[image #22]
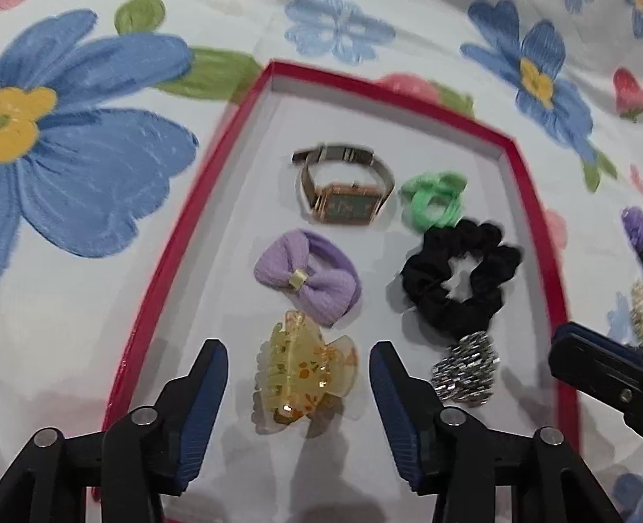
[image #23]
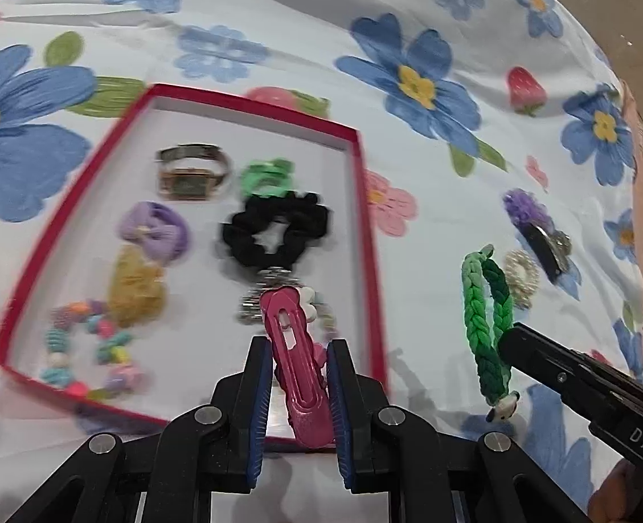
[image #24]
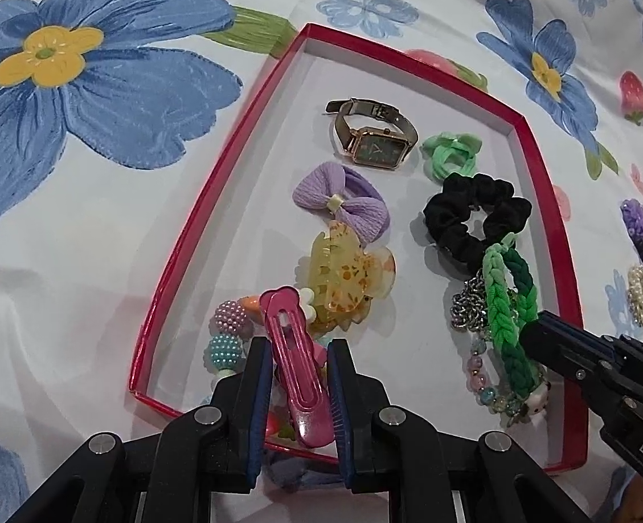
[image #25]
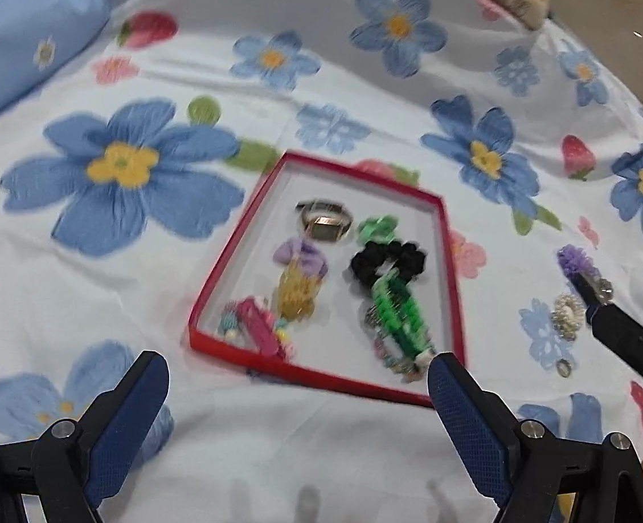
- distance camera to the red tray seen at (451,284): 33.1 cm
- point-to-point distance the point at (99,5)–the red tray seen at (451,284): 70.9 cm
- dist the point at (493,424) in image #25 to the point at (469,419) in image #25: 0.9 cm
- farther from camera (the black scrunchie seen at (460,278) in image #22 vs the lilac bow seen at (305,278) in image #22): the black scrunchie
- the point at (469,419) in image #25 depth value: 8.2 cm
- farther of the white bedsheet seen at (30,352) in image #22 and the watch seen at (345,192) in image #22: the watch
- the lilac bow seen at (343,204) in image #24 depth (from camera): 17.3 cm
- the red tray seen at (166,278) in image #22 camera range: 13.6 cm
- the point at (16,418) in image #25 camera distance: 13.6 cm
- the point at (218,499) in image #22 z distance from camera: 10.9 cm
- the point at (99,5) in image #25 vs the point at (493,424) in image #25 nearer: the point at (493,424) in image #25
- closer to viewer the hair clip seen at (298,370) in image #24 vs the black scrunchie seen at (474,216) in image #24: the hair clip
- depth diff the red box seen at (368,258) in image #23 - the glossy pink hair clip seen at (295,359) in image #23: 12.6 cm
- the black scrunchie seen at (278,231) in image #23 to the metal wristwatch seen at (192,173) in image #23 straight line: 7.6 cm
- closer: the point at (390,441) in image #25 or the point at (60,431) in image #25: the point at (60,431) in image #25
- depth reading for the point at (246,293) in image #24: 14.7 cm
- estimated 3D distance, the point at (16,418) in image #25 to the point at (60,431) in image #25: 15.6 cm
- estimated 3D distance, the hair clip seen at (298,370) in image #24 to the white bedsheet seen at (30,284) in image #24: 11.2 cm
